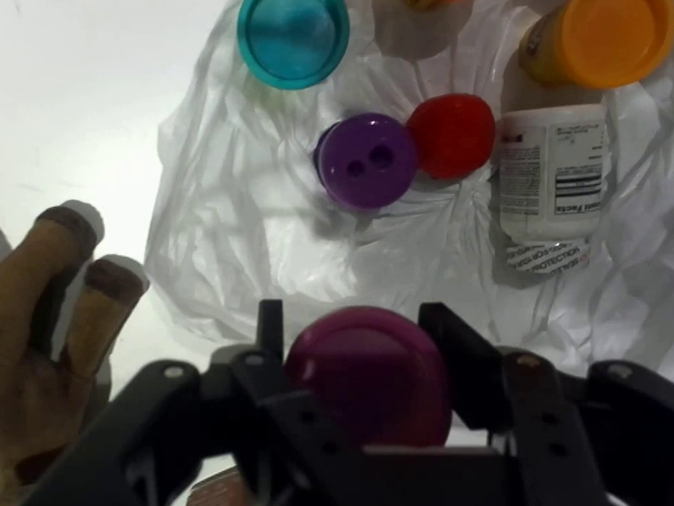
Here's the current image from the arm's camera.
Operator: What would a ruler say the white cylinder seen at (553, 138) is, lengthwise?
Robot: roughly 3.2 inches
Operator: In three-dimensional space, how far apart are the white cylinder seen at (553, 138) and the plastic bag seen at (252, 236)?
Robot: roughly 6.2 inches
